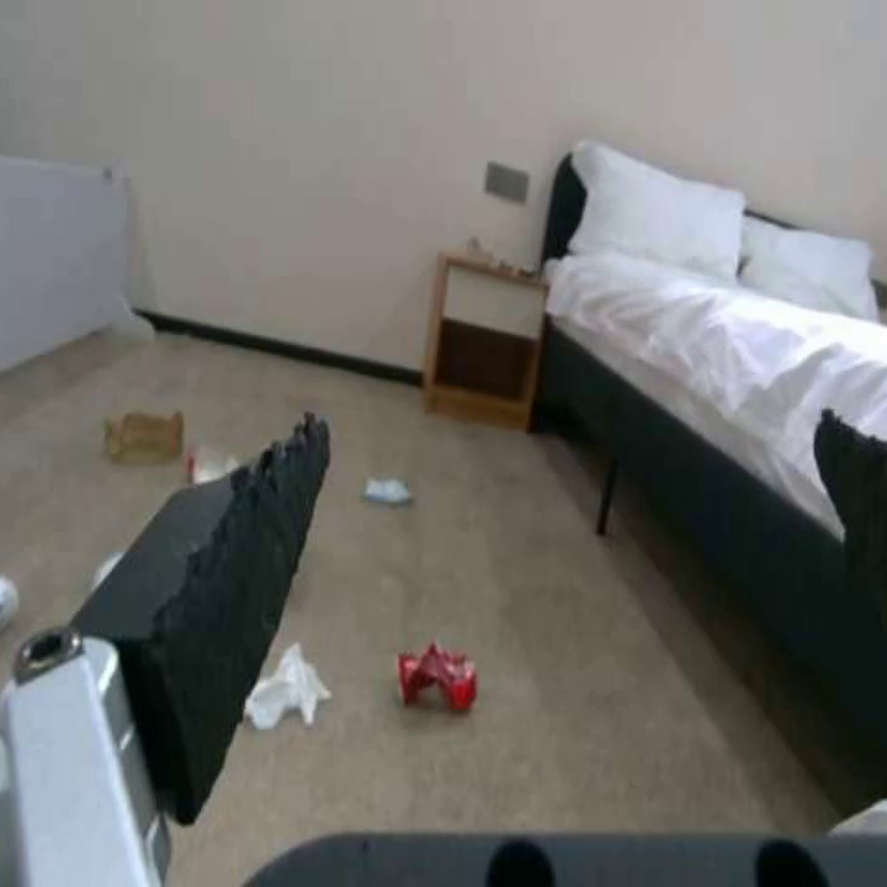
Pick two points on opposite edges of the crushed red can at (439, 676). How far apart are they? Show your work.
Real size ≈ 12.2 cm
Endpoints: (398, 670), (477, 683)
Apparent size = sqrt((477 - 398)^2 + (683 - 670)^2) = 80 px
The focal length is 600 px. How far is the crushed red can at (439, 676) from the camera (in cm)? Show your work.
Depth = focal length * real size / apparent size = 600 * 12.2 / 80 = 91.5 cm
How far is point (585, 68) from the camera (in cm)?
240.9
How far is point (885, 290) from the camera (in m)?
2.95
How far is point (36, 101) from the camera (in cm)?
202.5
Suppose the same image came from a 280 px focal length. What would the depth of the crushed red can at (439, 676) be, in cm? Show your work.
Depth = focal length * real size / apparent size = 280 * 12.2 / 80 = 42.7 cm
